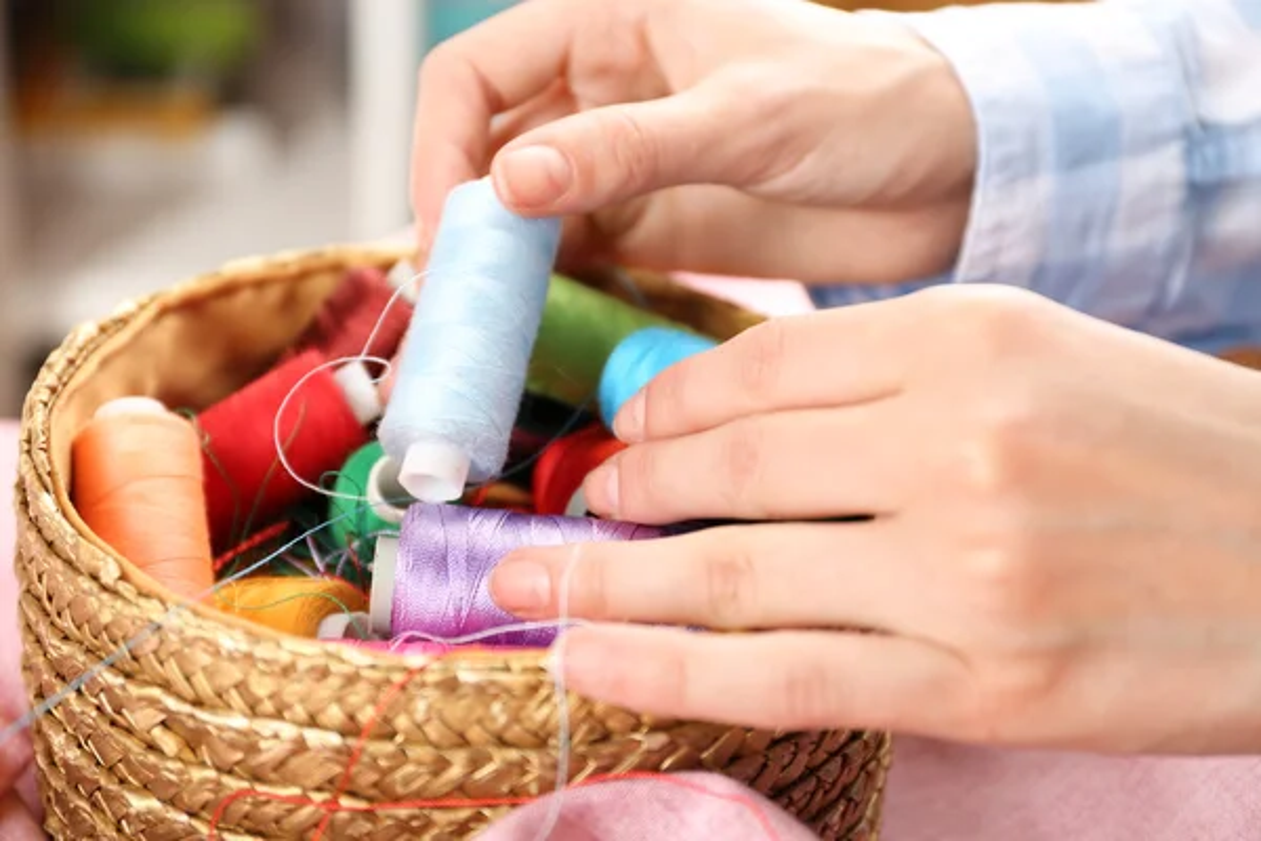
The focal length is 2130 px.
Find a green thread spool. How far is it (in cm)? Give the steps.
Pixel: (581, 339)
Opposite edges: (532, 392), (618, 301)
Size in the image = √((618 - 532)² + (392 - 301)²) = 125 px
Actual size ≈ 2.6 cm
Distance from the camera = focal length × actual size / size in the image = 2130 × 2.6 / 125 = 44.3 cm
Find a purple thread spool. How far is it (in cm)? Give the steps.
Pixel: (463, 568)
Opposite edges: (373, 596), (667, 530)
Size in the image = √((667 - 373)² + (596 - 530)²) = 301 px
Actual size ≈ 5.3 cm
Distance from the camera = focal length × actual size / size in the image = 2130 × 5.3 / 301 = 37.5 cm
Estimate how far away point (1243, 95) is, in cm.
45.6
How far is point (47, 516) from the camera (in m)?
0.339
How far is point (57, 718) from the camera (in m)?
0.342
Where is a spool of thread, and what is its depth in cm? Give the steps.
Pixel: (469, 343)
Opposite edges: (431, 499), (490, 183)
Size in the image = √((490 - 431)² + (499 - 183)²) = 321 px
Actual size ≈ 6.0 cm
Distance from the camera = focal length × actual size / size in the image = 2130 × 6.0 / 321 = 39.8 cm
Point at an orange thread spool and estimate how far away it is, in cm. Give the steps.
Pixel: (146, 490)
Opposite edges: (108, 404), (192, 598)
Size in the image = √((192 - 108)² + (598 - 404)²) = 211 px
Actual size ≈ 3.8 cm
Distance from the camera = focal length × actual size / size in the image = 2130 × 3.8 / 211 = 38.4 cm
